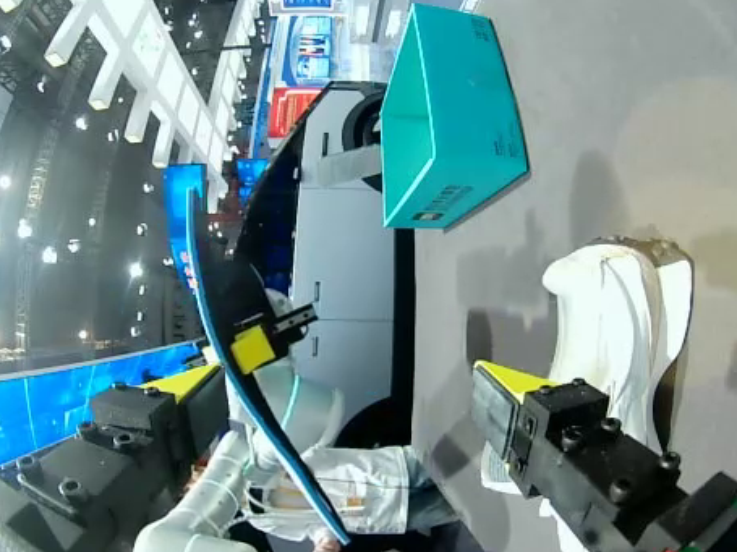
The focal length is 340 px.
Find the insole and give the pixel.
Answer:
[229,342]

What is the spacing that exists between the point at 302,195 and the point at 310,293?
79.8 centimetres

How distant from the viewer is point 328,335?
104.31 inches

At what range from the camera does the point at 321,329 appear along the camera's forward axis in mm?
2644

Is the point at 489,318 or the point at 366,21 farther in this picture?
the point at 366,21

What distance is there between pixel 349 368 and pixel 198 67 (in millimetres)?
7016

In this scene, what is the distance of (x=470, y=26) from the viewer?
0.43 meters

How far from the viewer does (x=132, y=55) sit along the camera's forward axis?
4.16 m

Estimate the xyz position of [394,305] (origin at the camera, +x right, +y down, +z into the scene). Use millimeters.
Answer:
(209, 235, 2775)

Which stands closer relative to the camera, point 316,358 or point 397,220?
point 397,220

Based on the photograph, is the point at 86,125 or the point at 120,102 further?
the point at 120,102

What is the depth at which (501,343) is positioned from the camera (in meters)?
0.50

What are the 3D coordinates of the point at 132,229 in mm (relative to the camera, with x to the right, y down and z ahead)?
(-4361, -790, 5234)

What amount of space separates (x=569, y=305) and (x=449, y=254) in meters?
0.53

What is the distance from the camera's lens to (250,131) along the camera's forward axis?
6349 mm

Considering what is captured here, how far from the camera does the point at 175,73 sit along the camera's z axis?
5362 mm

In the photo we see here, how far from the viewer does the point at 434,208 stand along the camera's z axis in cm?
59.4

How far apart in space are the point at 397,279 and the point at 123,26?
20.531ft

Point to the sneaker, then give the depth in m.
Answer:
(617, 342), 0.175 m
